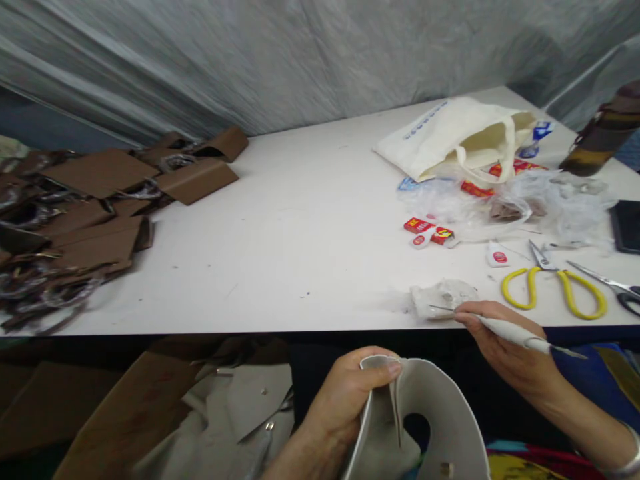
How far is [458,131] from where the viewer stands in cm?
48.8

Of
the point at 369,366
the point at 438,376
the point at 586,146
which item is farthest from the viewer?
the point at 586,146

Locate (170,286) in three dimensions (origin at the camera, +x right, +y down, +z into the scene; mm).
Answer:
(-353, 151, 618)

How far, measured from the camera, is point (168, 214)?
0.904 meters

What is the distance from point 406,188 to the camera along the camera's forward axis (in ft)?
1.759

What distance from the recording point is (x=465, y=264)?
13.76 inches

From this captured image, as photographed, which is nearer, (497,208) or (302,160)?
(497,208)

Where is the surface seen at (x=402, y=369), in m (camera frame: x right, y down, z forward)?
(0.100, 0.210, 0.238)

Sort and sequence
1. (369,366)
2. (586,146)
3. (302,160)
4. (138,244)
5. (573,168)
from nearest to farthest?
(369,366)
(586,146)
(573,168)
(138,244)
(302,160)

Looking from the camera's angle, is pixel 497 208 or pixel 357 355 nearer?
pixel 357 355

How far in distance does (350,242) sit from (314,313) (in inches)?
8.52

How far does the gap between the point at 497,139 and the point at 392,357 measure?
2.612 feet

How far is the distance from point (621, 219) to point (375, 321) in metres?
0.527

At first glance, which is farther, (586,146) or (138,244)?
(138,244)

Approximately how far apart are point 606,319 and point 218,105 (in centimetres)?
158.6

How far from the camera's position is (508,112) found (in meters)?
0.422

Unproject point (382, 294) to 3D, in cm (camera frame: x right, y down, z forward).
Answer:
(11.9, 13.6, 37.8)

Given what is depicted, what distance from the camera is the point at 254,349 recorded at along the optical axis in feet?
2.743

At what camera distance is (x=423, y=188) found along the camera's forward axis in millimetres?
488

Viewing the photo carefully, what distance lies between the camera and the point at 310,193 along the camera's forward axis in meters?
0.678

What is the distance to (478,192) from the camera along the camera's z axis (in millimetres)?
425

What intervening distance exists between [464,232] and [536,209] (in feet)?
0.482

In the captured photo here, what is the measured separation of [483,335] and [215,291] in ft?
1.766
